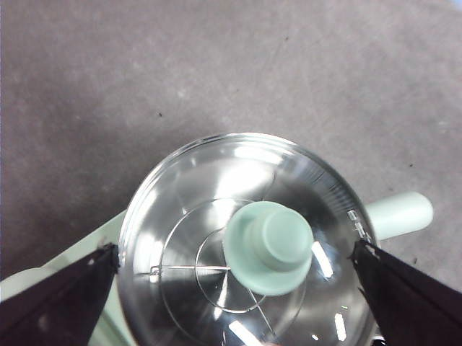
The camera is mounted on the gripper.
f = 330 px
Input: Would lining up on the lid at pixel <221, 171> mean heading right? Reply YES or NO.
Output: NO.
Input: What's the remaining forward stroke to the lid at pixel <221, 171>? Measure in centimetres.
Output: Approx. 9.8 centimetres.
